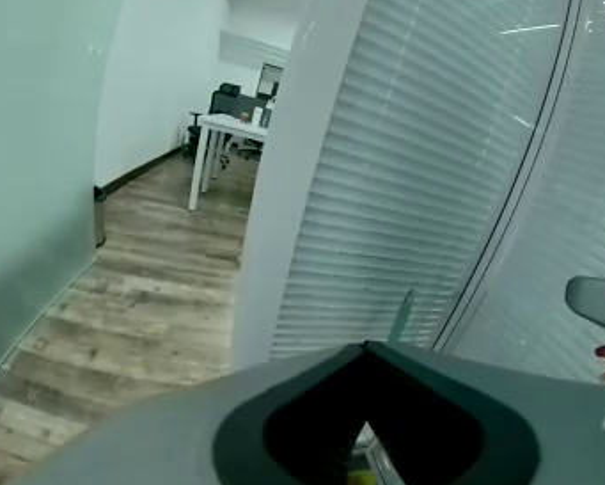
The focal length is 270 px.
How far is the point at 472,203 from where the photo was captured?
0.44 metres

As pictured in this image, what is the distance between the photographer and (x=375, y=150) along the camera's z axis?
37.1 centimetres

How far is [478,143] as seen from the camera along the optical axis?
38.3 centimetres

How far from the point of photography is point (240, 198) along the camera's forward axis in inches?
110.49

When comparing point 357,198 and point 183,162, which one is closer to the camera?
point 357,198

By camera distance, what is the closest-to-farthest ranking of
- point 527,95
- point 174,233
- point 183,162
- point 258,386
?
point 258,386, point 527,95, point 174,233, point 183,162

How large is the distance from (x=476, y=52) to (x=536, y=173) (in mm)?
256

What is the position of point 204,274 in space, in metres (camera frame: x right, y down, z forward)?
(-0.558, 0.185, 1.537)

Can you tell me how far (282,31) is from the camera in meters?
3.81

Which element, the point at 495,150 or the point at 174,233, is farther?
the point at 174,233

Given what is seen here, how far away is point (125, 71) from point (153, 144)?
1042 mm

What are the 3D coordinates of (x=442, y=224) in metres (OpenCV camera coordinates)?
(0.260, -0.030, 0.452)

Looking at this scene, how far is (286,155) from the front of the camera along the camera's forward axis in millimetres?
339

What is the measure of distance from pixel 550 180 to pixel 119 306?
1574 mm

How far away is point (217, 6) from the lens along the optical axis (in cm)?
310.6

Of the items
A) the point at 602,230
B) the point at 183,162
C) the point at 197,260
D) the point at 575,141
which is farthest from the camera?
the point at 183,162

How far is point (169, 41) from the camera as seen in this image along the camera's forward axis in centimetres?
229.8

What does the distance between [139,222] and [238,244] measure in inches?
28.73

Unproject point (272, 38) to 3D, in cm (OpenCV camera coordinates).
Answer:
(-65.5, -345.2, 388.7)

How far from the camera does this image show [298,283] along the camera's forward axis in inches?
18.04

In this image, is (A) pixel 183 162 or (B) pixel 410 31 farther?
(A) pixel 183 162

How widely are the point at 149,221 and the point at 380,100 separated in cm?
198.2

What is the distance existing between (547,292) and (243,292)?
536mm
